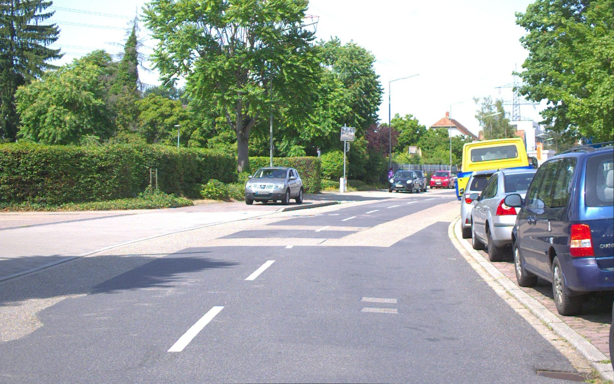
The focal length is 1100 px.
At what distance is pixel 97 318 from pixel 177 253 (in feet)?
25.2

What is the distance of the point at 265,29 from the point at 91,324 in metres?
46.4

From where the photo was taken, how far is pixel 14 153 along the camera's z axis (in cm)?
3882

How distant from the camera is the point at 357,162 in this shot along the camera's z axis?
2925 inches

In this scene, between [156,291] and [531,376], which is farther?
[156,291]

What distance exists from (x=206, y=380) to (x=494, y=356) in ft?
8.53

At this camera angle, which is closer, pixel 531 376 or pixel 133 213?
pixel 531 376

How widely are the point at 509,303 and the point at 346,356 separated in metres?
4.32

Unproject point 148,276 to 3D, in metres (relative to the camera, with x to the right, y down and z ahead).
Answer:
(-2.10, 1.18, 14.69)

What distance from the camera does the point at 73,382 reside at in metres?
7.58

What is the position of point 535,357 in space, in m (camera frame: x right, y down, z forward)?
(1.90, 1.39, 9.03)

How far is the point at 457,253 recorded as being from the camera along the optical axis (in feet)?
61.2

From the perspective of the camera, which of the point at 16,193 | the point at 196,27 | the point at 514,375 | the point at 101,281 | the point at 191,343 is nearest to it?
the point at 514,375

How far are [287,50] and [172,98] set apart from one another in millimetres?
27120

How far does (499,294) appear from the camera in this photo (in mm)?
13193

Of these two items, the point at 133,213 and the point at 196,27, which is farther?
the point at 196,27

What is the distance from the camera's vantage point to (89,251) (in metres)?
19.7

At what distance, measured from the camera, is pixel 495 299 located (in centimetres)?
1266

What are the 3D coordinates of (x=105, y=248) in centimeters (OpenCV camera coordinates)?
(-374, 112, 2057)

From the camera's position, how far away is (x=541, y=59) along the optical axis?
52.5 meters

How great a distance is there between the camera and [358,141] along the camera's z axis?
79.8 metres

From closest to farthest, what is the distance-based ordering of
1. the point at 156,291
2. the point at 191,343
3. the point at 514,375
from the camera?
the point at 514,375 → the point at 191,343 → the point at 156,291

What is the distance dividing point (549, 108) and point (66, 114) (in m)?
37.2
